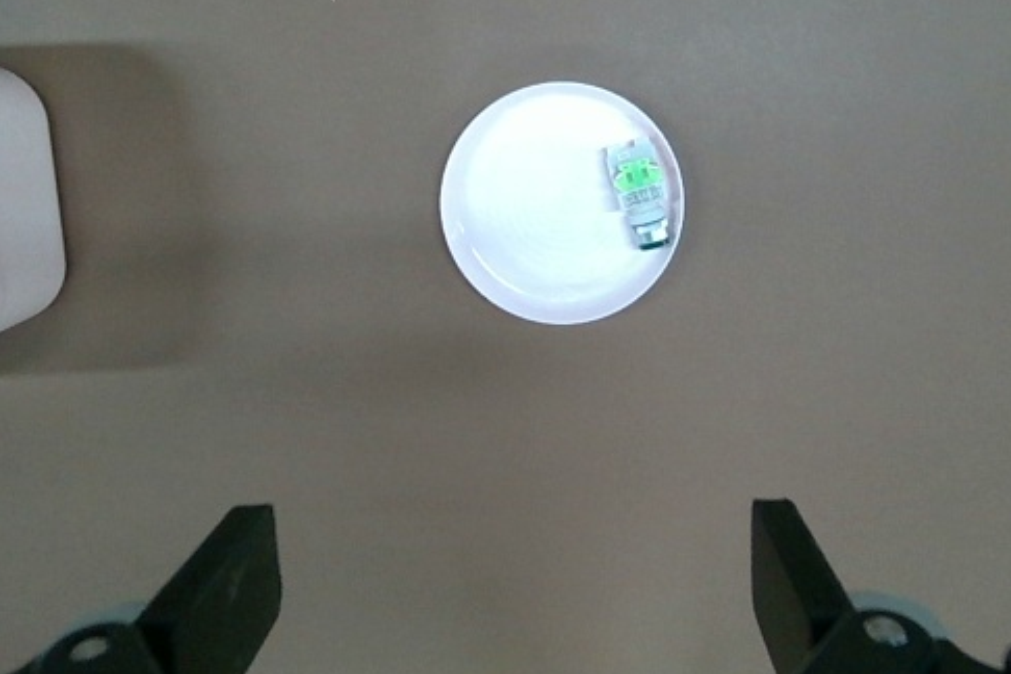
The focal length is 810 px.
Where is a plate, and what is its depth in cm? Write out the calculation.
Location: (537, 236)
Endpoints: (442, 202), (683, 202)
Size in pixels = 683 - 442 = 241 px
Physical size ≈ 18.3 cm
Distance from the camera = focal length * physical size / size in pixels = 810 * 18.3 / 241 = 61.5 cm
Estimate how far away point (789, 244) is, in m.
0.63
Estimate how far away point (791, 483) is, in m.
0.65
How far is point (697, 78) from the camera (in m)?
0.61
